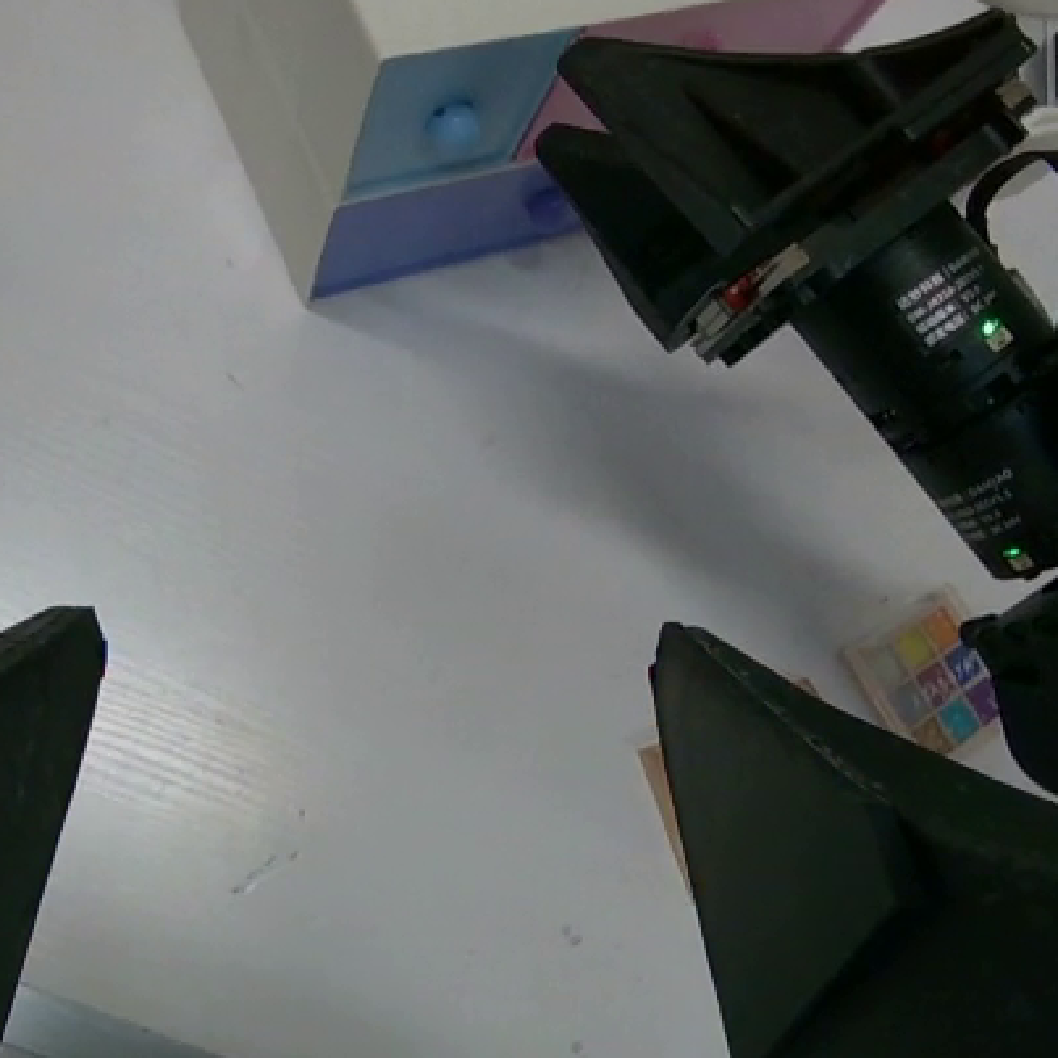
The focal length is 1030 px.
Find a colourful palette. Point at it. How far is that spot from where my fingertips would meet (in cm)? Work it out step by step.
Where the fingertips would meet: at (370, 642), depth ≈ 14.9 cm
Colourful palette: at (928, 686), depth ≈ 47.8 cm
Forward = object depth − fingertip depth = 47.8 − 14.9 = 32.9 cm
Right of the fingertips ≈ 24.7 cm
Down from the fingertips ≈ 5.8 cm
Total distance = √(forward² + right² + down²) = √(32.9² + 24.7² + 5.8²) = 41.5 cm
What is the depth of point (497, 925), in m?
0.40
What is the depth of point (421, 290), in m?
0.48
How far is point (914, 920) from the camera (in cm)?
7.3
